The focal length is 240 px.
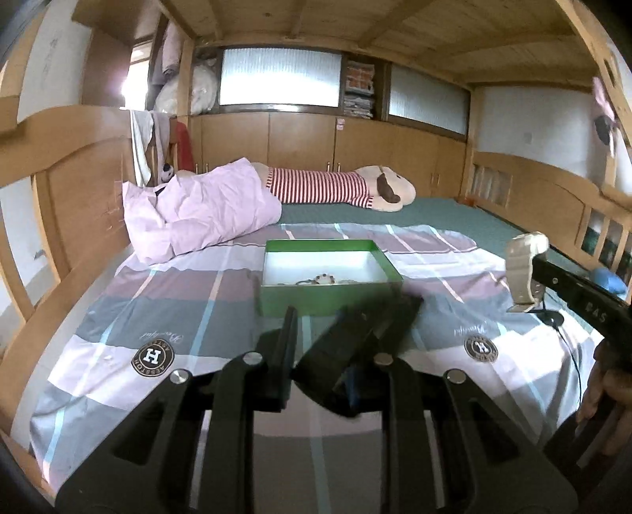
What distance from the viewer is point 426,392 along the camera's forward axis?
0.06m

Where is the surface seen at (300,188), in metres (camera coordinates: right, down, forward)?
(-0.077, -0.301, 1.145)

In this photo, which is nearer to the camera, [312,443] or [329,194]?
[312,443]

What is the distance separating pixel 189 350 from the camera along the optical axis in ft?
1.12

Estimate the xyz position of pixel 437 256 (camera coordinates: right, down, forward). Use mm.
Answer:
(396, 18, 724)

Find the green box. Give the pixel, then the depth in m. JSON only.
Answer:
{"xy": [328, 276], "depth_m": 0.582}

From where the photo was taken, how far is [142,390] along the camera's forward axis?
24.5 cm

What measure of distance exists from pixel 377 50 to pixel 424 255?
1.24 metres

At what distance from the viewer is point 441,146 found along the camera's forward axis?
143.1 cm

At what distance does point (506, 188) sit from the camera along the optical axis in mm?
1186

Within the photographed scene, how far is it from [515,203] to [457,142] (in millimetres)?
628

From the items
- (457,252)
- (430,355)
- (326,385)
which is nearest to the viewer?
(326,385)

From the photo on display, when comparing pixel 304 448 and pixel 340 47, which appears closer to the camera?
pixel 304 448

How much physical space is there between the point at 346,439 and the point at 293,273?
40.5 cm

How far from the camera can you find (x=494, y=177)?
4.211 ft

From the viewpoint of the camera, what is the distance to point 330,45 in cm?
99.7

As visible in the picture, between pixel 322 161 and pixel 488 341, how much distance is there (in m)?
1.24

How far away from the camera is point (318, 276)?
585 mm
